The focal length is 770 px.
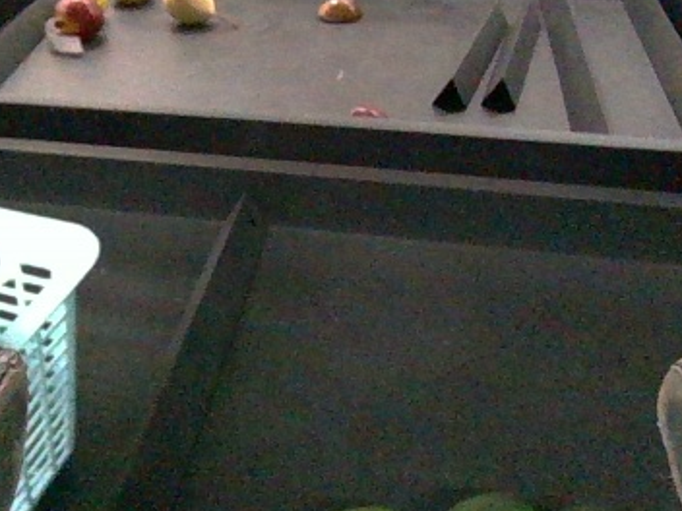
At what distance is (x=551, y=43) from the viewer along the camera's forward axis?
127.3 centimetres

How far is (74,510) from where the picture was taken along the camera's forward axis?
53.9 centimetres

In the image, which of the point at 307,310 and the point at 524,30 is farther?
the point at 524,30

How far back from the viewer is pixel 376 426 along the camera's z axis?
24.41 inches

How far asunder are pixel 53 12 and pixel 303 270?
84.6 cm

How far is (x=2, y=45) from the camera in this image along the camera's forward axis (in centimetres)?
116.1

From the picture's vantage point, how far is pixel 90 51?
120.8cm

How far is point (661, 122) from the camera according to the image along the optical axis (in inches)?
41.23

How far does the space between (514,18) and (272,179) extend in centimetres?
74.8

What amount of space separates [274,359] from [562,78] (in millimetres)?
705

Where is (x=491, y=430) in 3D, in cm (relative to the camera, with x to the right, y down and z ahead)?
(11.6, 13.6, 62.0)

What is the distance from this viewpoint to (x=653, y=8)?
4.261 feet

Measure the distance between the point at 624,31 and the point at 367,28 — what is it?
43.2 cm

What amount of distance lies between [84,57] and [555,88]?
0.72 metres

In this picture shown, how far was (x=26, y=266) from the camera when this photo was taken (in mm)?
501

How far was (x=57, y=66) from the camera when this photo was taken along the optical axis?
1154mm

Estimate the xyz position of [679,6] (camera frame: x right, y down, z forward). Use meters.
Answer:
(0.537, -0.398, 1.246)

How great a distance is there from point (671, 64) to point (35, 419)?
3.374 feet

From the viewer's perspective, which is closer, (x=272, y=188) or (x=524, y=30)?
(x=272, y=188)

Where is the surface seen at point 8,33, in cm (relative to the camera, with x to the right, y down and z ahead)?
(-53.7, -35.9, 119.0)
